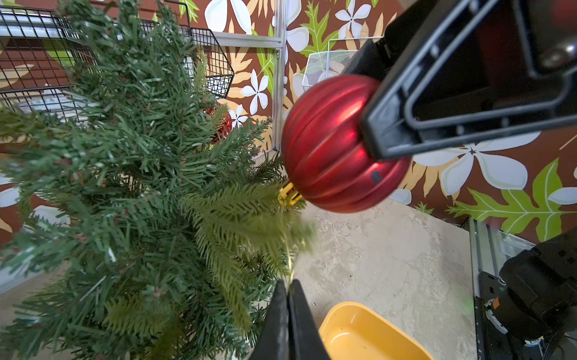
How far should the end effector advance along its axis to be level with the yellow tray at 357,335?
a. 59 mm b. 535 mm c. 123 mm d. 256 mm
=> c. 123 mm
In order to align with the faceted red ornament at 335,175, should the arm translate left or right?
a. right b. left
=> a. right
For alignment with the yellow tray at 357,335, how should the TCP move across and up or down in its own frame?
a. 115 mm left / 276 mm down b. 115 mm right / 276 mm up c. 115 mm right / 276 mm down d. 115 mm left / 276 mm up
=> c. 115 mm right / 276 mm down
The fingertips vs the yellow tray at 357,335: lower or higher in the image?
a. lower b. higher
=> b. higher
